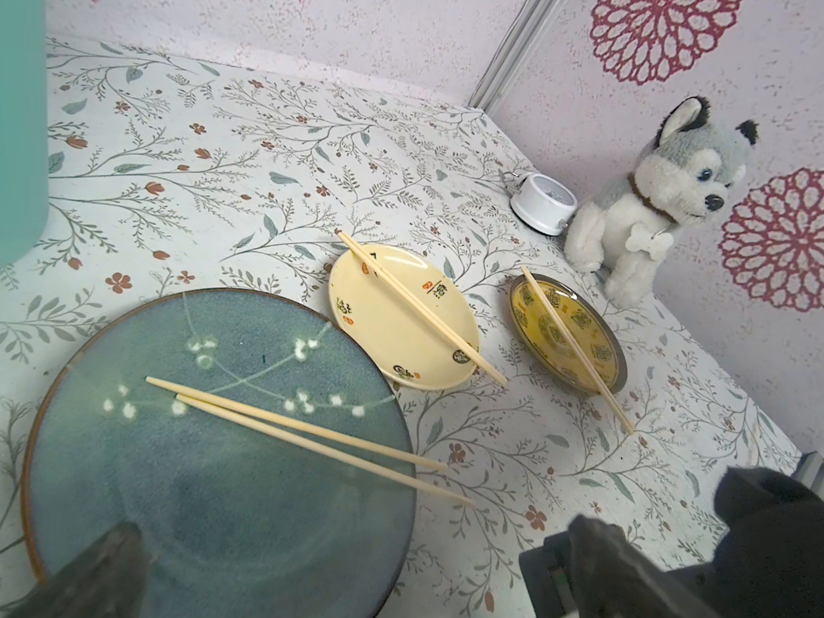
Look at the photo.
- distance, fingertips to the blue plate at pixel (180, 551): 7 inches.
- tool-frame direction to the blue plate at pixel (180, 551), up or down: Down.
